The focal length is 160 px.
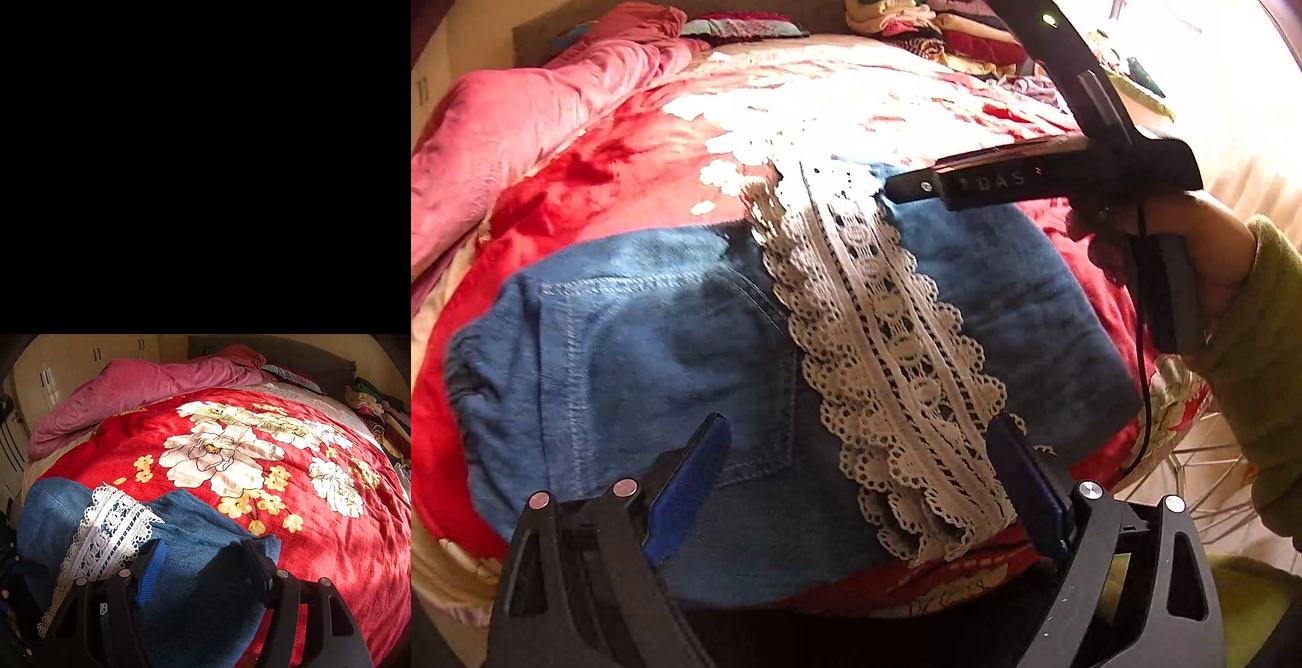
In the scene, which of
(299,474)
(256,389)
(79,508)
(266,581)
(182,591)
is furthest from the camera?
(256,389)

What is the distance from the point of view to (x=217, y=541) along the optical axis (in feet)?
0.390

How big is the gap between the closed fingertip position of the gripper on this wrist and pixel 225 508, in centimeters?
4.3

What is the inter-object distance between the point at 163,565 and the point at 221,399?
0.413 metres

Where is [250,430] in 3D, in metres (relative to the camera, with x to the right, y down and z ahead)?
(0.078, -0.122, 0.237)

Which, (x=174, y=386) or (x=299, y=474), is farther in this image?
(x=174, y=386)

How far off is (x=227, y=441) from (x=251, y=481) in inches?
3.29

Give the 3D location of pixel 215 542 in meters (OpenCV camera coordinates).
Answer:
(0.008, 0.030, 0.118)

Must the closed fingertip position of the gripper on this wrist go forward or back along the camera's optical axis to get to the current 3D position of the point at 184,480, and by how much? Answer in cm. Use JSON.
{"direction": "forward", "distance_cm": 4.8}

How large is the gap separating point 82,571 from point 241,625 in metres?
0.129

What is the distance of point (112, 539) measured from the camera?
10.8 cm

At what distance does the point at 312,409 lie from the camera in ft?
1.286

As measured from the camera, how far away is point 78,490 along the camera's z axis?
0.151 meters

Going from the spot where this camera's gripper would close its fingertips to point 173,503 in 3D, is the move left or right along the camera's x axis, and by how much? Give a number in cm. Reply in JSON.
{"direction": "left", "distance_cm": 2.8}

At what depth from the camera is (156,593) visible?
0.095 m

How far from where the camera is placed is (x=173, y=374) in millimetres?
408

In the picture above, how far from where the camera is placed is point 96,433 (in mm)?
309

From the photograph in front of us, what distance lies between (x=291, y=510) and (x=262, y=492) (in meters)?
0.037

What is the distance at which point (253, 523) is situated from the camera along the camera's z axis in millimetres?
139

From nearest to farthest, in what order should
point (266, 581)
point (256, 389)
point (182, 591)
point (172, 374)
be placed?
point (266, 581) < point (182, 591) < point (172, 374) < point (256, 389)

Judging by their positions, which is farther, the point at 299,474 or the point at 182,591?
the point at 299,474

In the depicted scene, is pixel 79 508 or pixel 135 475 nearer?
pixel 79 508

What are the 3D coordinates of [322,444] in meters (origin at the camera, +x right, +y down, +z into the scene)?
(0.222, -0.111, 0.218)

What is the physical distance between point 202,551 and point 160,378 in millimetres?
538

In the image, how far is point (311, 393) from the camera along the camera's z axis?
0.814 meters

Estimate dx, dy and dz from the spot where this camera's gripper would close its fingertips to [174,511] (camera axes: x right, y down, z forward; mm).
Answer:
(-27, -30, 6)

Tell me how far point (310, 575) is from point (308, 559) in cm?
1.5
